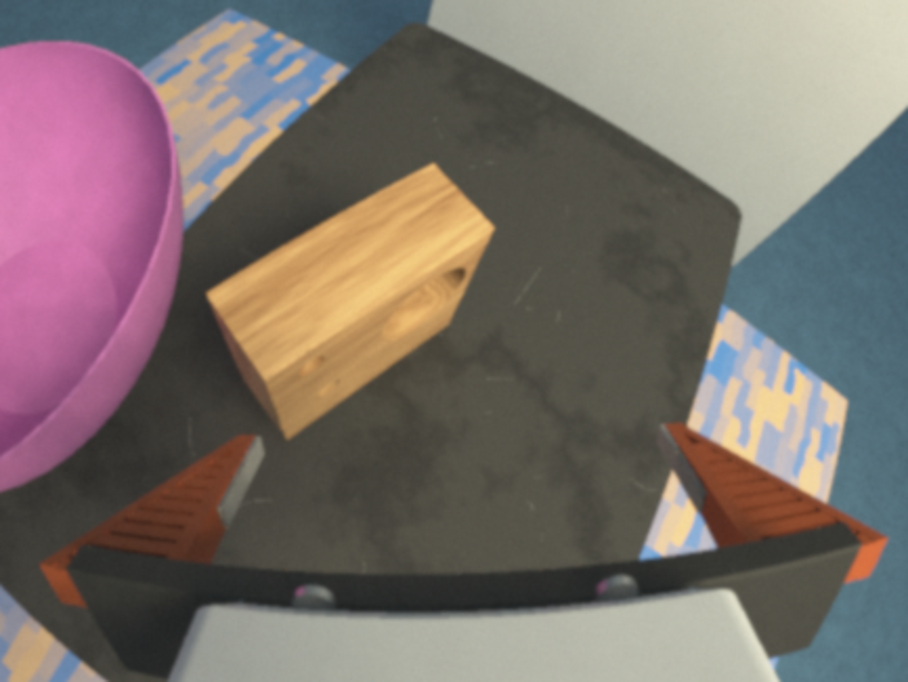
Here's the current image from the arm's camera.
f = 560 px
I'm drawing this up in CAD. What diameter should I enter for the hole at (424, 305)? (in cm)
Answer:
~4.2 centimetres.
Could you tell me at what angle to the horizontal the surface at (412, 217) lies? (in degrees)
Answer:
~0 deg.
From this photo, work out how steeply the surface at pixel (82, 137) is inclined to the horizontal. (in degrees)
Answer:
~60 deg.
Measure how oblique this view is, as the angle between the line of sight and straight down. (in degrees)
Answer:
~25 deg.
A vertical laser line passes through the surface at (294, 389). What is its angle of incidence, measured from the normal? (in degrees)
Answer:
~90 deg.
